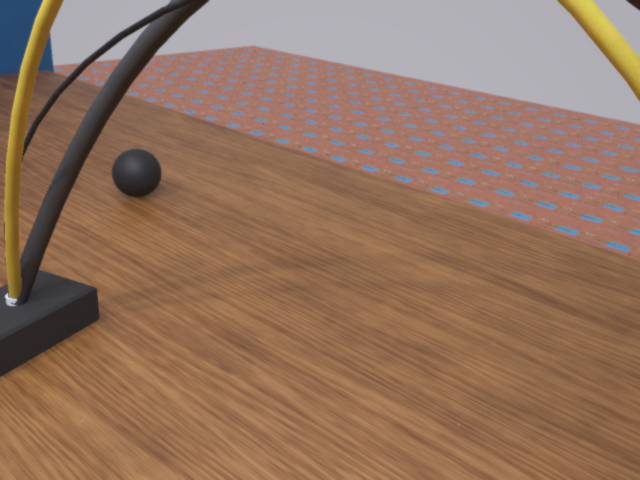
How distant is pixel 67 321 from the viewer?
518 mm

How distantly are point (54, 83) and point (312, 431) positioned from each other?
1.05 metres

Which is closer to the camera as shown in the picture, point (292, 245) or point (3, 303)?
point (3, 303)

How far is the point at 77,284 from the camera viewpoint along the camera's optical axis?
1.767 feet

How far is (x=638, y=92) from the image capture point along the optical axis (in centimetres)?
26.6

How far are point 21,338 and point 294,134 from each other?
3550 mm

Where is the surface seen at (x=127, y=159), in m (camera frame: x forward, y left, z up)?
(0.765, 0.195, 0.082)

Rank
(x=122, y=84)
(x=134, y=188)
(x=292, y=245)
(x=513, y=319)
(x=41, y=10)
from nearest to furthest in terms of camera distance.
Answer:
(x=41, y=10) → (x=122, y=84) → (x=513, y=319) → (x=292, y=245) → (x=134, y=188)

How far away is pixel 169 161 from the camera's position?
915 millimetres

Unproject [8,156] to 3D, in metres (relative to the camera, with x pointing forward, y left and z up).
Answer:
(0.431, 0.178, 0.048)

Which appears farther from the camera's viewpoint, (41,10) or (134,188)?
(134,188)

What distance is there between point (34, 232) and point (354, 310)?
9.33 inches

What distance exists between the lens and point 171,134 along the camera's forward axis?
1030mm

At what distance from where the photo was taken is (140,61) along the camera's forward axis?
1.442 feet

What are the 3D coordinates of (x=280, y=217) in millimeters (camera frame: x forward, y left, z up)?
(756, 40, 23)

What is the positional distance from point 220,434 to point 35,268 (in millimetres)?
176

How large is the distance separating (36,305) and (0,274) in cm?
12.7

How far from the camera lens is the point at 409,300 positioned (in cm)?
59.8

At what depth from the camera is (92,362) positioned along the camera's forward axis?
1.632 ft

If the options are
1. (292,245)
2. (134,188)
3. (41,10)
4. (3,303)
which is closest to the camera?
(41,10)

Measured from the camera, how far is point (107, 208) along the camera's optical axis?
0.76 metres

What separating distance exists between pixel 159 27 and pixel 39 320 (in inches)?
8.21

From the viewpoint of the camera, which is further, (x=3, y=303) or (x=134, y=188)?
(x=134, y=188)
